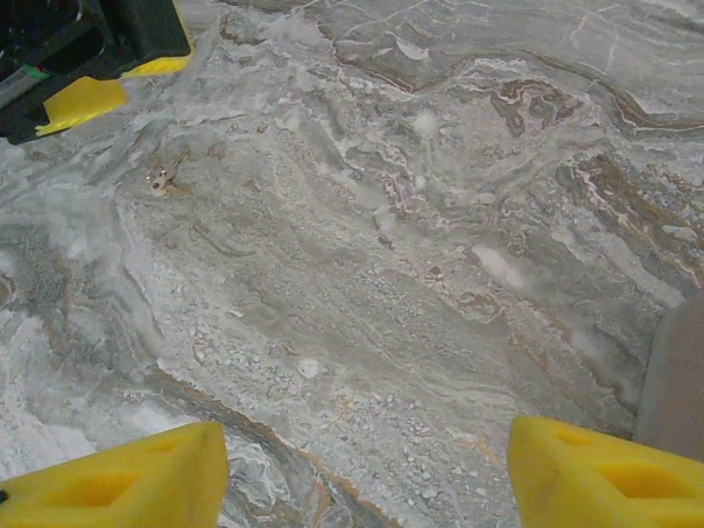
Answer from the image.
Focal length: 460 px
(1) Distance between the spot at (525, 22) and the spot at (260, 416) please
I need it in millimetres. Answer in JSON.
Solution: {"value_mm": 316}
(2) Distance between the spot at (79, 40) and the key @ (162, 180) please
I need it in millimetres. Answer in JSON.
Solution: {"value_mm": 140}
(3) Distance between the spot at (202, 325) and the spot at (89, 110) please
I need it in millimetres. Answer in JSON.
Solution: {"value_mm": 129}
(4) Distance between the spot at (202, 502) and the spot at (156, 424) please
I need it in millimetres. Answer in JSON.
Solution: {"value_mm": 174}
